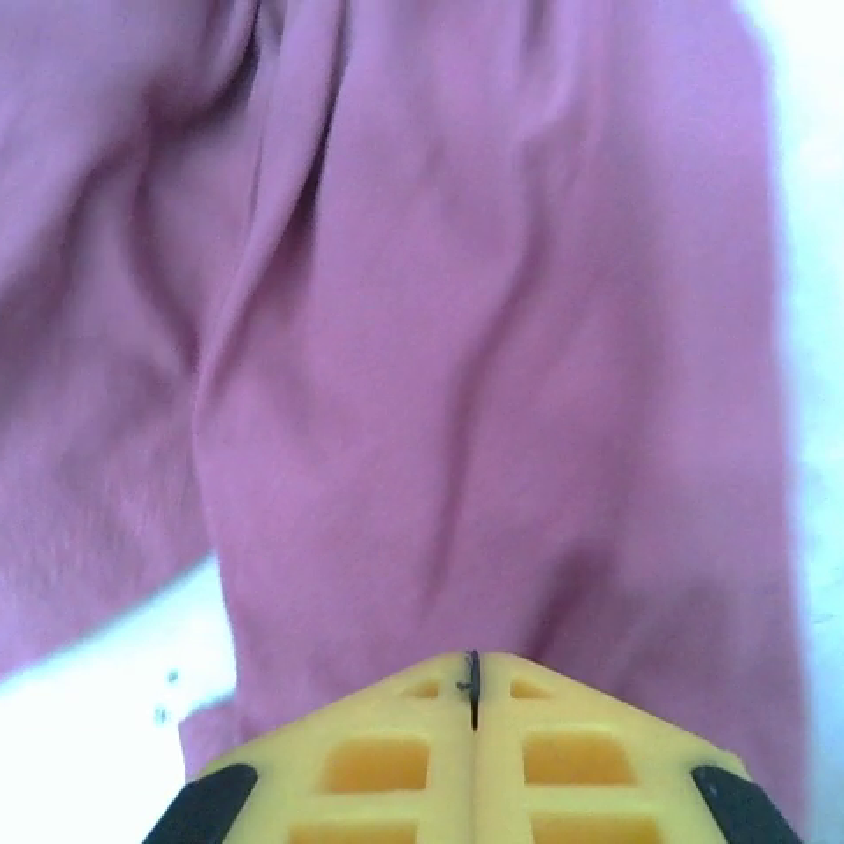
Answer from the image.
Q1. Project the fingertip-to-maroon cloth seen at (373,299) vector onto the approach axis: how long is it?
A1. 130 mm

Q2. the move, not forward, that aims the claw at the maroon cloth?
A2. 29 mm to the left and 18 mm up

